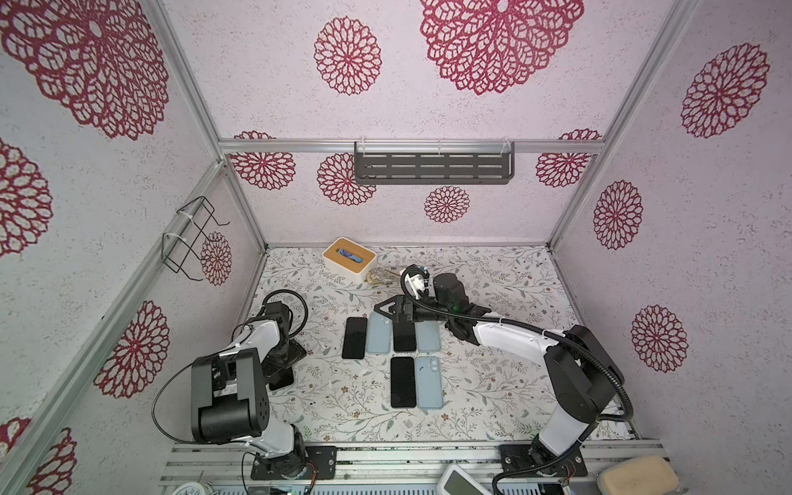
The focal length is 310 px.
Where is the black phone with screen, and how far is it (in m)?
(404, 391), 0.861 m
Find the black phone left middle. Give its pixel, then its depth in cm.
(355, 340), 96.3 cm
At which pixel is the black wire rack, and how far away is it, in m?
(176, 249), 0.739 m
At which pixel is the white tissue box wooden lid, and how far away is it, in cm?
(344, 258), 112.7 cm
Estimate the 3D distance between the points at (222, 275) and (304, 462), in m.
0.634
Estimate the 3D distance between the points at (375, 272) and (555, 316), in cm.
63.3
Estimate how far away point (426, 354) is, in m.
0.944
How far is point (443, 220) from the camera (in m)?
1.207
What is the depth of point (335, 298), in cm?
107.8
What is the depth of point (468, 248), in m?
1.238
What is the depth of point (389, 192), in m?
1.100
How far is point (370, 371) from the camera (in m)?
0.911
